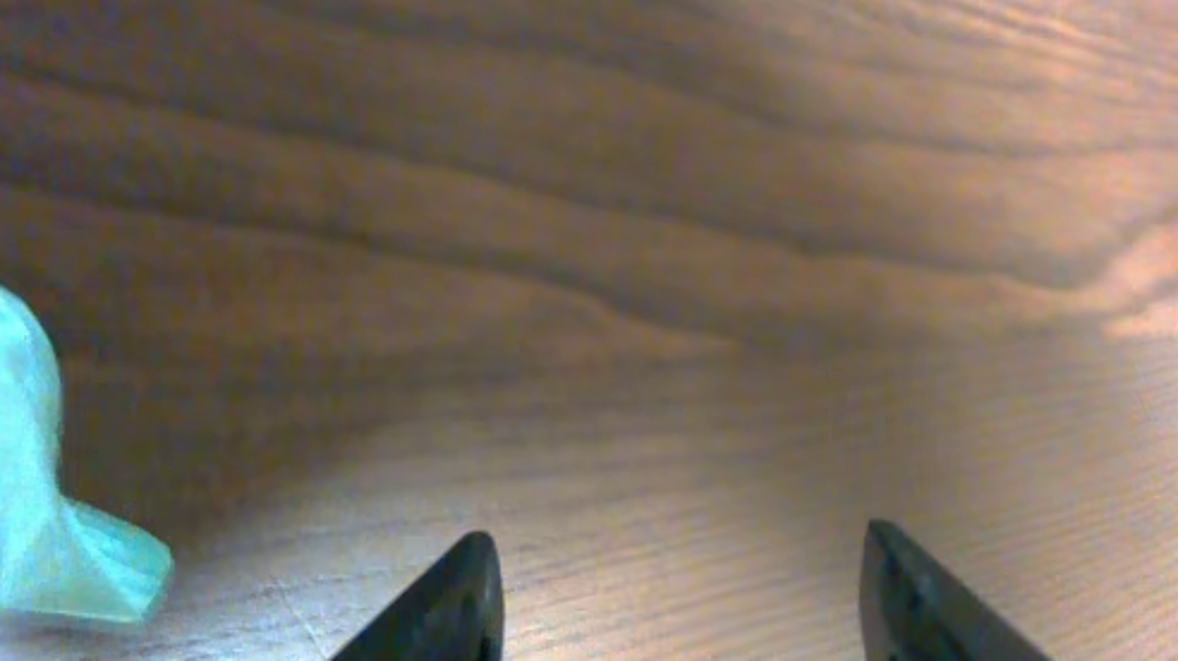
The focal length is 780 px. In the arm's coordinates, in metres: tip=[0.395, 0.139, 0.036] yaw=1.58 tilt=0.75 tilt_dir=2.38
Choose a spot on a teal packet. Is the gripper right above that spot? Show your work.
Teal packet: pixel (15, 552)
Going straight down, the gripper lands at: (527, 535)
Offset right in the image ~ -0.067 m
Offset up in the image ~ 0.006 m, ignoring height (the point only appears below the landing spot because of the viewpoint)
Image right, in the arm's axes = (cos(yaw), sin(yaw)) = (cos(1.58), sin(1.58)) = (-0.009, 1.000)
Image up, in the arm's axes = (-sin(yaw), cos(yaw)) = (-1.000, -0.009)
Move = offset right * image right + offset up * image up = -0.067 * (-0.009, 1.000) + 0.006 * (-1.000, -0.009) = (-0.005, -0.067) m
New position = tip + move = (0.395, 0.139) + (-0.005, -0.067) = (0.390, 0.072) m
Distance to move = sqrt((-0.005)**2 + (-0.067)**2) = 0.067 m
Lined up (within 0.02 m)? 0.067 >= 0.02, so no
